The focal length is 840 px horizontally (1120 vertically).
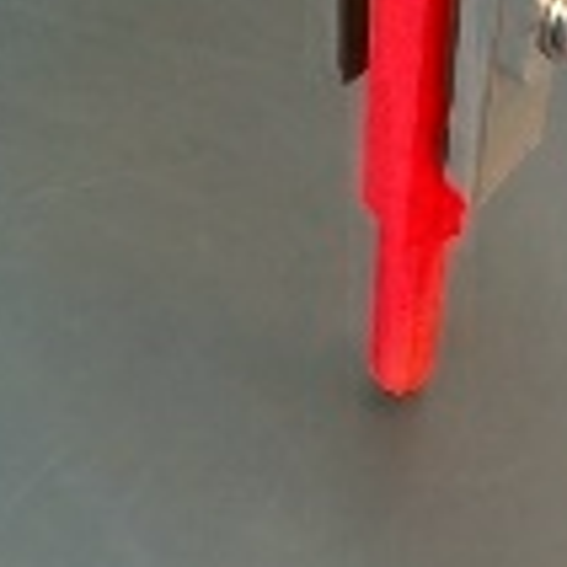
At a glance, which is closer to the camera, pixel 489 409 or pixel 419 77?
pixel 419 77

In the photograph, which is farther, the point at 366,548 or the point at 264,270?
the point at 264,270

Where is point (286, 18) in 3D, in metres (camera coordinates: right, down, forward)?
(0.001, -0.065, 0.273)

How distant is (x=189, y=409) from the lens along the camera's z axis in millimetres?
204

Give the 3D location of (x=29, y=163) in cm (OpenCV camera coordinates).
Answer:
(-7.2, -2.6, 24.8)

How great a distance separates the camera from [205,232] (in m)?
0.23

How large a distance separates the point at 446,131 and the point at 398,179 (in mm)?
13

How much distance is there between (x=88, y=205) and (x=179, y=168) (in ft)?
0.09

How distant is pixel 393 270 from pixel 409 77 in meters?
0.05

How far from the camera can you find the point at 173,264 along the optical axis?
0.23m

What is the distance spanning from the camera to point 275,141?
0.806 feet

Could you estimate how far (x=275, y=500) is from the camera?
0.627 ft

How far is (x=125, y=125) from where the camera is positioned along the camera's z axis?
0.25 meters

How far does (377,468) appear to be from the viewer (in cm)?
19.3

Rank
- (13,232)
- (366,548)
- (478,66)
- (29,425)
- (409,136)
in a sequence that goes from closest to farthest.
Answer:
(478,66) < (409,136) < (366,548) < (29,425) < (13,232)

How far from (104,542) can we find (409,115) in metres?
0.10

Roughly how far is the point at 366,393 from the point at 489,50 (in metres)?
0.10

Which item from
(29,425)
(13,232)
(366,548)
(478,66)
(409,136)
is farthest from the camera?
(13,232)

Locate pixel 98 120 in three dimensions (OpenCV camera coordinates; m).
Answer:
(-0.054, -0.036, 0.254)

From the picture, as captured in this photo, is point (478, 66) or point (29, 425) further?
point (29, 425)

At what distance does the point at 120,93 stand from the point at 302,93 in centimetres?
5.5

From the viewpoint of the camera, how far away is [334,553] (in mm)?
184

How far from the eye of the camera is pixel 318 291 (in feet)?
0.72
